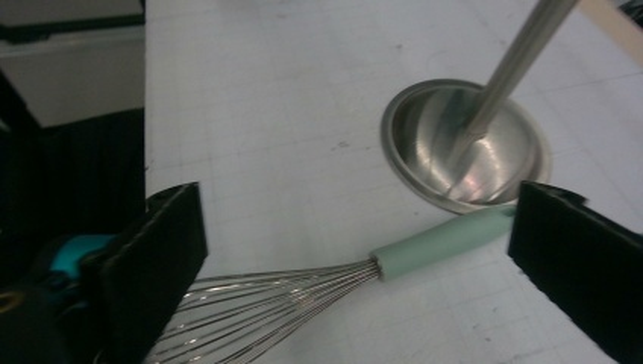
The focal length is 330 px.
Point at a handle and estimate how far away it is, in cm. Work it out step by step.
Pixel: (476, 228)
Edges: (441, 225), (452, 256)
Apparent size = √((452 − 441)² + (256 − 225)²) = 33 px
Actual size ≈ 2.3 cm
Depth = focal length × actual size ÷ apparent size = 330 × 2.3 ÷ 33 = 23.0 cm
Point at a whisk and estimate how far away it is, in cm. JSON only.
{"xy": [241, 311], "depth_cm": 21.0}
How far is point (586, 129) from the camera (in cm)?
30.1
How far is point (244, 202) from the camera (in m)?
0.250
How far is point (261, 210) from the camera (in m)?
0.248
